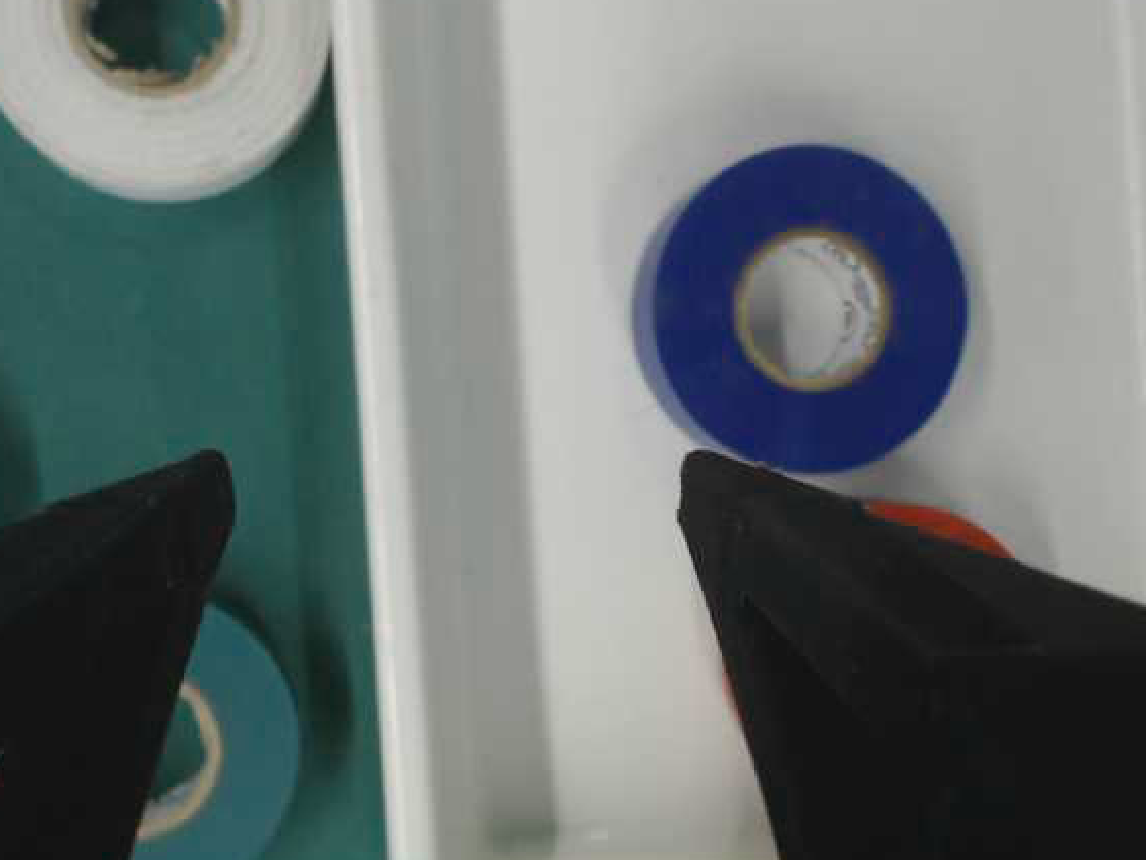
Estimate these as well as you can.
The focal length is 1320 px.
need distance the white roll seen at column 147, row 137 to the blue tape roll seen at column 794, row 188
14.2 cm.
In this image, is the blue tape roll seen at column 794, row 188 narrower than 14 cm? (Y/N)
Y.
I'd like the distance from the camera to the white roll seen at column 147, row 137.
27.8 cm.
